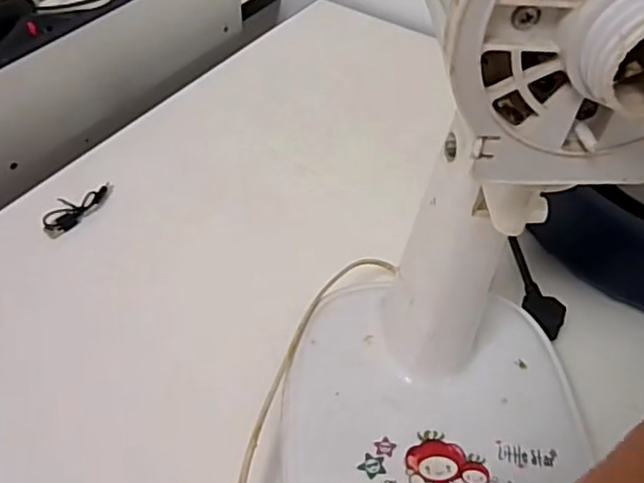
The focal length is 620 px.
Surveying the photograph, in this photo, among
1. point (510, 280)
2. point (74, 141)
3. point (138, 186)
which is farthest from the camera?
point (74, 141)

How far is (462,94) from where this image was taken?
186 millimetres

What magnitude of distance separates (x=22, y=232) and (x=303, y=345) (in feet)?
0.899

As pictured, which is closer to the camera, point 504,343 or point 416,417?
point 416,417

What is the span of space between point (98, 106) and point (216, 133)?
0.467ft

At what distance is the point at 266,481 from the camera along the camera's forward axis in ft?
1.282

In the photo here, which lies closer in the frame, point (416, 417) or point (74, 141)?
point (416, 417)

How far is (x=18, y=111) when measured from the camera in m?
0.585

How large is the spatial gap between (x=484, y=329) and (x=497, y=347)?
0.016 meters

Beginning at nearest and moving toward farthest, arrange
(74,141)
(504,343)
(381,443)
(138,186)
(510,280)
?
(381,443) < (504,343) < (510,280) < (138,186) < (74,141)

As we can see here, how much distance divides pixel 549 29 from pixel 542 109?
2.6 cm

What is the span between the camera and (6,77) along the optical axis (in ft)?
1.846

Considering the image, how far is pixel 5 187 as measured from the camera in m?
0.600

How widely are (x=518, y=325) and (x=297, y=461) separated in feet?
0.600

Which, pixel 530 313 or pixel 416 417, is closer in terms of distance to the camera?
pixel 416 417

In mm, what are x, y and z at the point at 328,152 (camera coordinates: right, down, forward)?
(7, -87, 608)

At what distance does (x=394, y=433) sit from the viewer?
1.212 feet

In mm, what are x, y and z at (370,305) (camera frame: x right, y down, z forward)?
(34, 45, 430)

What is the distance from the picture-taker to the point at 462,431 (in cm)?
37.2

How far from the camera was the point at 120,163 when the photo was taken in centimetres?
59.3

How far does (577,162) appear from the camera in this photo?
21.1 centimetres

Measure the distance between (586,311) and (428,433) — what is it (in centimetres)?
19.4

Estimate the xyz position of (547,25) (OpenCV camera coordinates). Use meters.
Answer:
(0.065, -0.062, 0.178)
